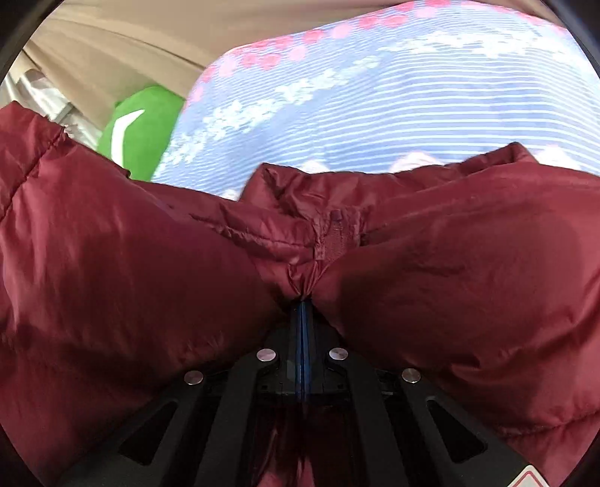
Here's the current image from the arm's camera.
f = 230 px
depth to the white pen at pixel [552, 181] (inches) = Not in frame.
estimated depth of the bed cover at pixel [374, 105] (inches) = 5.9
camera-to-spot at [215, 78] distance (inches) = 10.7
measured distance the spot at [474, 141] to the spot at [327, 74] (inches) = 6.5
